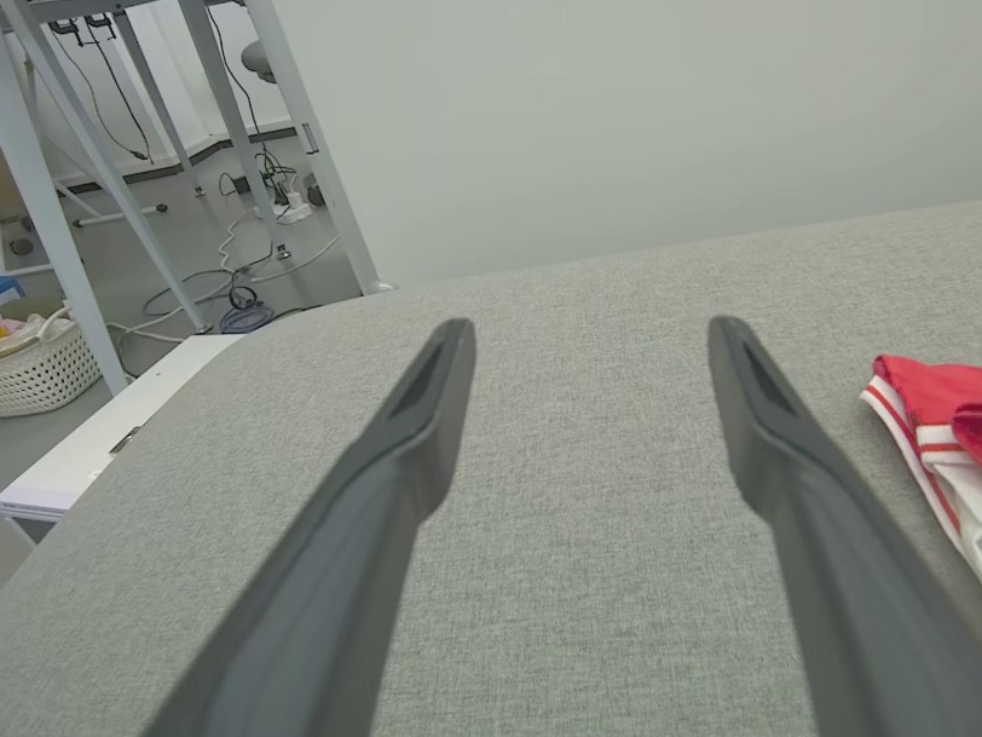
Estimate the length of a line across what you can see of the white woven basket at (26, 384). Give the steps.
True span ≈ 13.3 cm
Edges: (8, 353), (42, 412)
Span in pixels = √((42 - 8)² + (412 - 353)²) = 68 px
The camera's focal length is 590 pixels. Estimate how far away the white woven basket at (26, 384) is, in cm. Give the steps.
Depth = focal length × true span / span in pixels = 590 × 13.3 / 68 = 115.4 cm
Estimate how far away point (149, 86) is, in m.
2.13
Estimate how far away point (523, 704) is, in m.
0.20
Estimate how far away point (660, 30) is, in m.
0.59
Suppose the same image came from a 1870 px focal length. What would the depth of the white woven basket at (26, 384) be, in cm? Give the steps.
Depth = focal length × true span / span in pixels = 1870 × 13.3 / 68 = 365.8 cm
